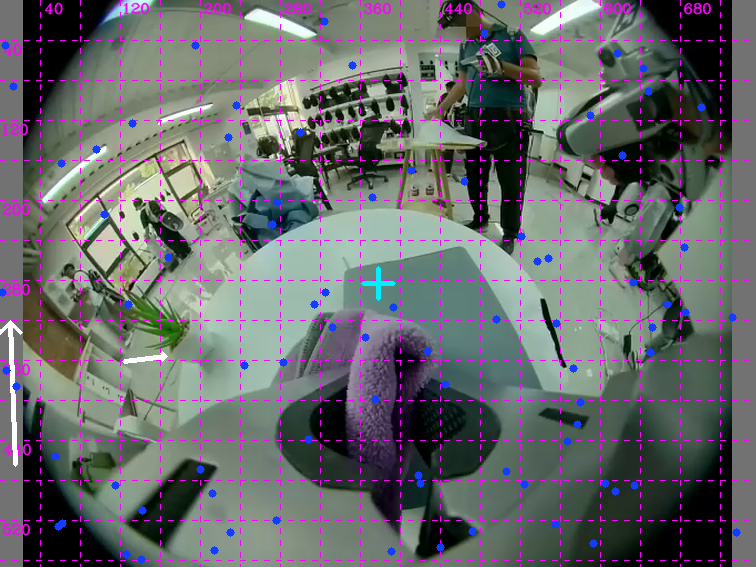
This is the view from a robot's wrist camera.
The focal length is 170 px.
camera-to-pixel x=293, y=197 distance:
731 mm
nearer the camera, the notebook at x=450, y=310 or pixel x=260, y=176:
the notebook at x=450, y=310
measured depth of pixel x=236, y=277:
245 mm
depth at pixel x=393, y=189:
2175 mm
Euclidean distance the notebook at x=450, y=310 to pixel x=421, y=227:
161 mm
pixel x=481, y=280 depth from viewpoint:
157 mm
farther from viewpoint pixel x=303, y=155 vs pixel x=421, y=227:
pixel x=303, y=155
